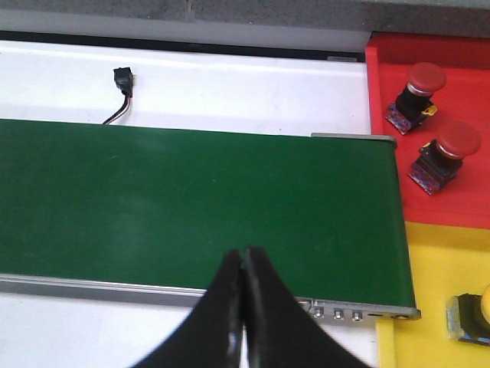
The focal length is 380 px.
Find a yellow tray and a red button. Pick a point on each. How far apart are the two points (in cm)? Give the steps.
Yellow tray: pixel (449, 257), depth: about 35.9 cm
Red button: pixel (426, 76), depth: about 37.2 cm
Gap in the image plane: about 17.5 cm
Depth gap = 37.2 - 35.9 = 1.3 cm
Total distance = sqrt(gap in the image plane^2 + depth gap^2) = sqrt(17.5^2 + 1.3^2) = 17.5 cm
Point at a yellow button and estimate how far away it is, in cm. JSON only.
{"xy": [485, 297], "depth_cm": 27.2}
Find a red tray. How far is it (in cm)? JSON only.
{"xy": [462, 205], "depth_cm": 38.4}
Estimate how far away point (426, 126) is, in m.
0.434
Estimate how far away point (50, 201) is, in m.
0.323
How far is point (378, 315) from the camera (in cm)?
28.2
